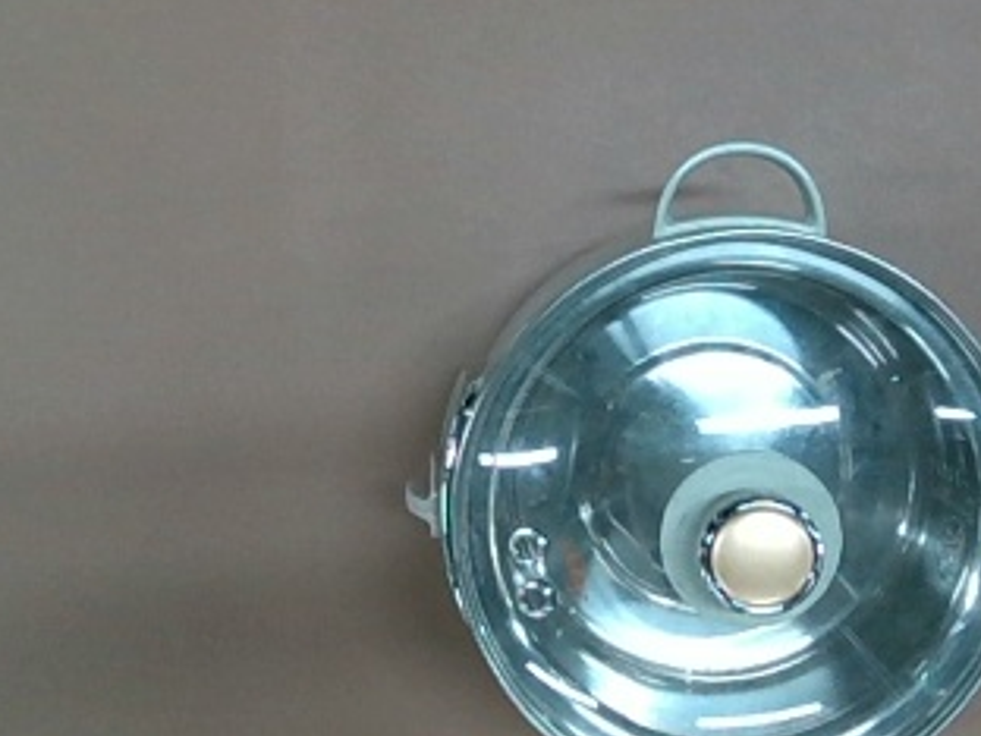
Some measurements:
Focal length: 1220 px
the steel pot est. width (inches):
9.7
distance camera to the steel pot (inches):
17.7
